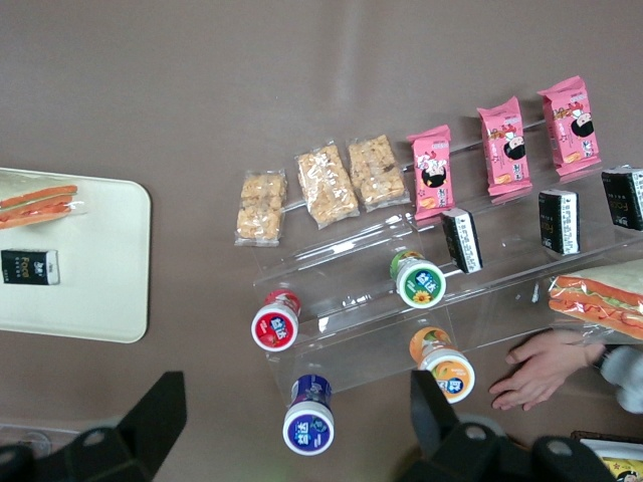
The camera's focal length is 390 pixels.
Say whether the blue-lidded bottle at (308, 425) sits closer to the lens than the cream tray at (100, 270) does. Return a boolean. true
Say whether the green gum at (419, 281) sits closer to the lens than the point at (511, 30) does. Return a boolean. true
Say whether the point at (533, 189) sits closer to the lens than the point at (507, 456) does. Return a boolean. false
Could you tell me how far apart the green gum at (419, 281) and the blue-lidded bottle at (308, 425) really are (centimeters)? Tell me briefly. 20.0 cm
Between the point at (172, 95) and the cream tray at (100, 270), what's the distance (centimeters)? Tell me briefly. About 30.1 cm.
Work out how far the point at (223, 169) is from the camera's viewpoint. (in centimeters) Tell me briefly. Estimated at 59.5 cm.
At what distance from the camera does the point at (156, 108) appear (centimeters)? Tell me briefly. 58.2 cm.
